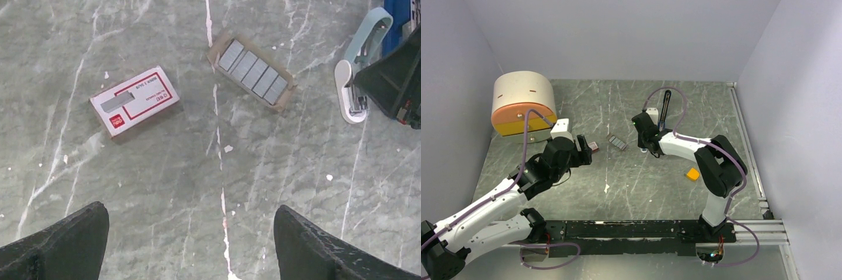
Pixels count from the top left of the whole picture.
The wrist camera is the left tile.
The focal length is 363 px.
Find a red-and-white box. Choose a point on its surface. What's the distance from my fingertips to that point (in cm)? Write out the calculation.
Where the fingertips would meet: pixel (189, 210), depth ≈ 14.9 cm
Red-and-white box: pixel (135, 101), depth ≈ 31.0 cm
Ahead = object depth - fingertip depth = 31.0 - 14.9 = 16.1 cm
Right of the fingertips ≈ -5.3 cm
Down from the fingertips ≈ -7.5 cm
Distance = √(ahead² + right² + down²) = √(16.1² + (-5.3)² + (-7.5)²) = 18.5 cm
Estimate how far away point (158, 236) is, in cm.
31.4
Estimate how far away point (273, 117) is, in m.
0.363
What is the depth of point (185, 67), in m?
0.344
